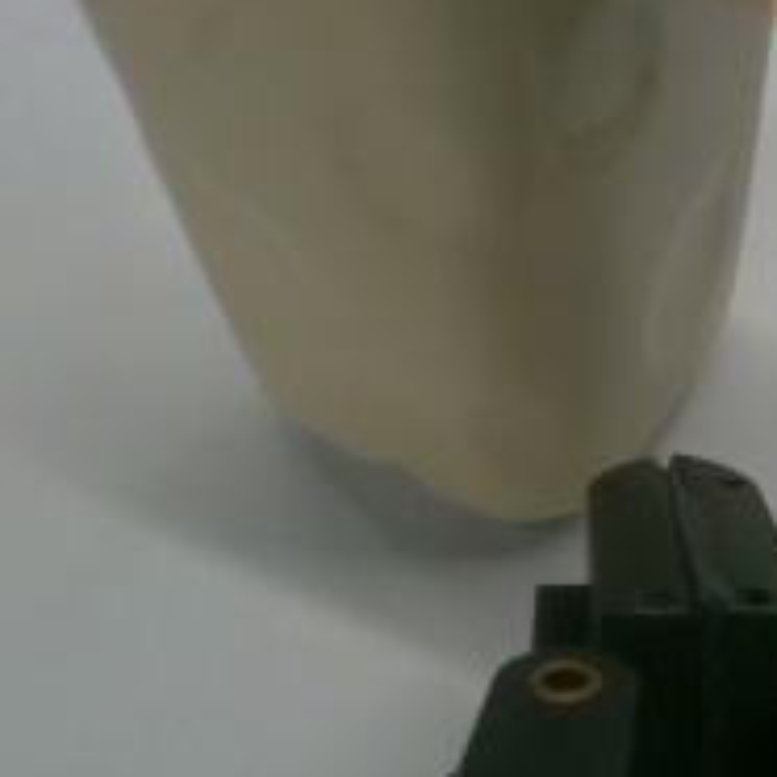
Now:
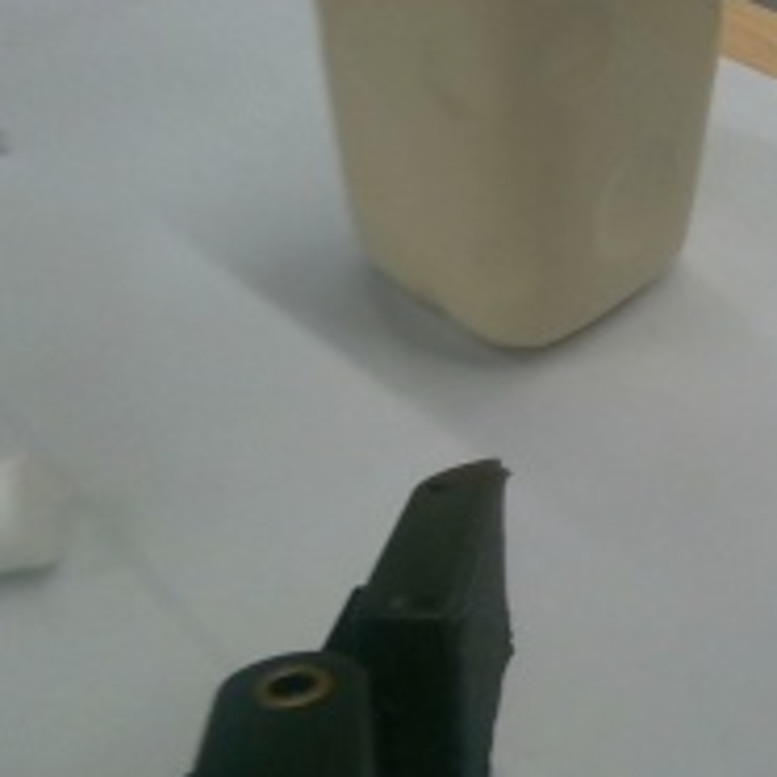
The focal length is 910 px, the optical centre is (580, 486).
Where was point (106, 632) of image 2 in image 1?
out of view
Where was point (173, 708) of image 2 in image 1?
out of view
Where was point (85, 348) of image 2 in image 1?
out of view
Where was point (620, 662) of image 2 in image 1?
out of view
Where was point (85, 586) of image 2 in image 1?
out of view
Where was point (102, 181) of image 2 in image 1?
out of view
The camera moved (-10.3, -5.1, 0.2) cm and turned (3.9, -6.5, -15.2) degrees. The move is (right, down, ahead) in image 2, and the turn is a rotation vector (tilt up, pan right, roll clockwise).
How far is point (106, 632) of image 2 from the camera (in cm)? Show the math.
Match in image 1: out of view, so can't triangulate
Depth by eye ≈ 18.9 cm
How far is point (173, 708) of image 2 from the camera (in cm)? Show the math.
Match in image 1: out of view, so can't triangulate
Depth by eye ≈ 18.0 cm
